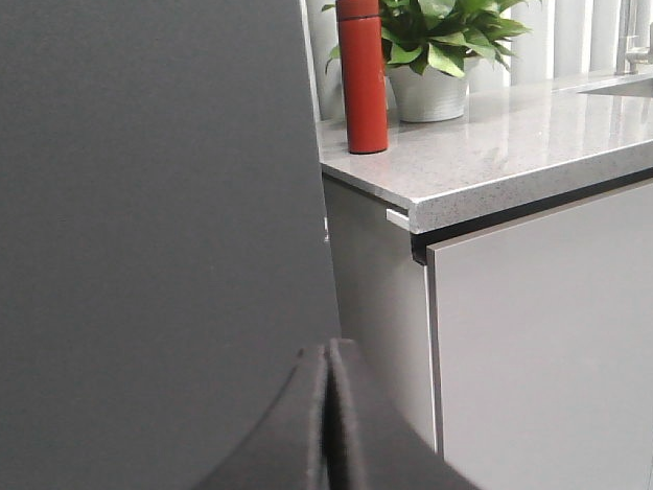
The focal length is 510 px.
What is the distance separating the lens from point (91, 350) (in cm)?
43.0

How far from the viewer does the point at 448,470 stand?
6.9cm

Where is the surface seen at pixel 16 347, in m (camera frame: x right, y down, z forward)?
(-0.238, 0.079, 0.399)

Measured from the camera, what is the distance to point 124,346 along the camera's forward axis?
0.443 m

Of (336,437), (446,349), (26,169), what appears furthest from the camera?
(446,349)

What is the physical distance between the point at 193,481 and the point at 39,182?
315 mm

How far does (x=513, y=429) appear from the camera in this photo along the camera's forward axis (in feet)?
2.618

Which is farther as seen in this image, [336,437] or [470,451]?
[470,451]

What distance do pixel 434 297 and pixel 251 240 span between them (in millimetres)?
295

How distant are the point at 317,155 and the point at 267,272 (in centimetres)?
12.1

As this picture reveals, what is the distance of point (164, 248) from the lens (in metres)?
0.438

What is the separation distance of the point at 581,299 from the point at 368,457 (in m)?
0.809

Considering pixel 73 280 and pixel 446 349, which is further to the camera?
pixel 446 349

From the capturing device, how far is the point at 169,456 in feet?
1.594

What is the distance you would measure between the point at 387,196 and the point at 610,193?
340 millimetres

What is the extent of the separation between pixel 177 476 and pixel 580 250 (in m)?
0.609

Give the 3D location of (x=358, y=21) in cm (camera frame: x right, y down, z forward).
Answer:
(5.0, -34.6, 79.1)

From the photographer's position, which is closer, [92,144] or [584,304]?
[92,144]

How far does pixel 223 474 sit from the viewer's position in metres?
0.068

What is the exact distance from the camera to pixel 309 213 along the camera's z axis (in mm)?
490

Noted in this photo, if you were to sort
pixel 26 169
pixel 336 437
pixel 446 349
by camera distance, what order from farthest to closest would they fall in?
1. pixel 446 349
2. pixel 26 169
3. pixel 336 437

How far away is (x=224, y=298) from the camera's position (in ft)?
1.570

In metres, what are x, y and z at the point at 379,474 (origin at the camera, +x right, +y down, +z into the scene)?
(0.007, 0.030, 0.067)
